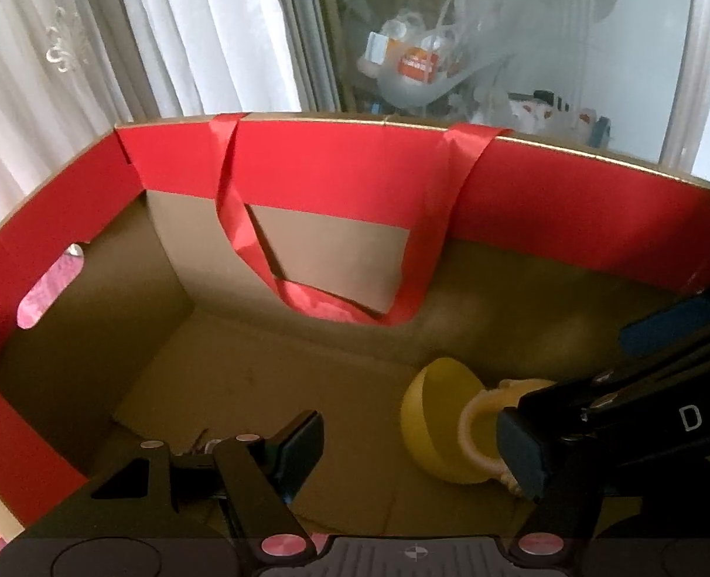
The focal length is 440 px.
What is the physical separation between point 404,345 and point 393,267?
90 mm

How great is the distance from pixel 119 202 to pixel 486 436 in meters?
0.367

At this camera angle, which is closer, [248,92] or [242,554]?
[242,554]

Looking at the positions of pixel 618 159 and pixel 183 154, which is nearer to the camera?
pixel 618 159

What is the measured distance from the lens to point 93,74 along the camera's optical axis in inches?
16.61

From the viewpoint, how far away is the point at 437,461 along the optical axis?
27.9 centimetres

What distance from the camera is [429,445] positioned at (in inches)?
11.06

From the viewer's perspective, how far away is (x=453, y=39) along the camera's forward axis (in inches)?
24.18

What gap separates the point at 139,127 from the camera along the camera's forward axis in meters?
0.321

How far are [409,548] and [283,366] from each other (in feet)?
1.220

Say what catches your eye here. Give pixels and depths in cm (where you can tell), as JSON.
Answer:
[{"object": "glass door", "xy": [483, 21]}, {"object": "red ribbon handle", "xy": [333, 304], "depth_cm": 35.3}, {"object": "red-rimmed cardboard box", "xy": [571, 191], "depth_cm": 20.9}, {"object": "disc", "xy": [436, 419], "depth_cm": 29.6}]

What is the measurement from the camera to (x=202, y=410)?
0.394 metres

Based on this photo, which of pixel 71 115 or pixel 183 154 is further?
pixel 71 115

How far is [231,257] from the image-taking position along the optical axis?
38.5 cm

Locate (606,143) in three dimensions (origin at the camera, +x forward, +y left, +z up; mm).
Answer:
(613, -405, 248)

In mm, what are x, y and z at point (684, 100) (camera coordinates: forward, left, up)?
(416, -417, 259)

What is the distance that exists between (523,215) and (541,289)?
0.056 meters

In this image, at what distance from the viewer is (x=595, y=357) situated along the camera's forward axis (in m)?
0.277
